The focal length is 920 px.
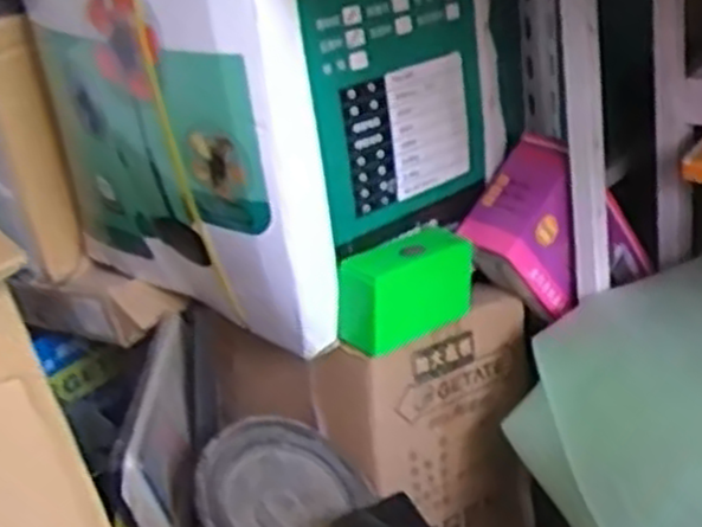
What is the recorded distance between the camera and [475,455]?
1145 mm

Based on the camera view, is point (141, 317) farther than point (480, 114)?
Yes

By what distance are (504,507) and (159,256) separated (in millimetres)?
559

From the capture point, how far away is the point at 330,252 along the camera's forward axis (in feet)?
3.302

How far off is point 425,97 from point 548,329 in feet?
1.058

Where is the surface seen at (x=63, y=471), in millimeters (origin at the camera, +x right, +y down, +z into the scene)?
(-241, 177, 833)

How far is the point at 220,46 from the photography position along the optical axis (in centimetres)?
91.2

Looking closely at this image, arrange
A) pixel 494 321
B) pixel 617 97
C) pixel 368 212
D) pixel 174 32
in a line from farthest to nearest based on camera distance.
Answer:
1. pixel 617 97
2. pixel 494 321
3. pixel 368 212
4. pixel 174 32

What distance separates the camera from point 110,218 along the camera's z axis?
4.095 ft

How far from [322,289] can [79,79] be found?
0.387 metres

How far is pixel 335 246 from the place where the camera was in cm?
100.5

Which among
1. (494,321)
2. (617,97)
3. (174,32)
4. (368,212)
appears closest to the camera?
(174,32)

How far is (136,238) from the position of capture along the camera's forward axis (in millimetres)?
1237

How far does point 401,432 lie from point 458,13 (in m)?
0.489

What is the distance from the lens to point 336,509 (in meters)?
1.094

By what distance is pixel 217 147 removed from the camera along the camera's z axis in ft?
3.139

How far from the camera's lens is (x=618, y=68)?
1.256 meters

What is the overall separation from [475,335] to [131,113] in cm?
46.7

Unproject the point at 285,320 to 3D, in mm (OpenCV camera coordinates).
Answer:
(-71, 64, 1059)

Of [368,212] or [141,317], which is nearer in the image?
[368,212]

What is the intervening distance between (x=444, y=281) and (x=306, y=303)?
0.525ft

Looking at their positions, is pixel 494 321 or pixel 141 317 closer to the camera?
pixel 494 321

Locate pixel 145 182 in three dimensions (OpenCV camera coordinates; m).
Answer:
(-0.231, -0.093, 1.086)
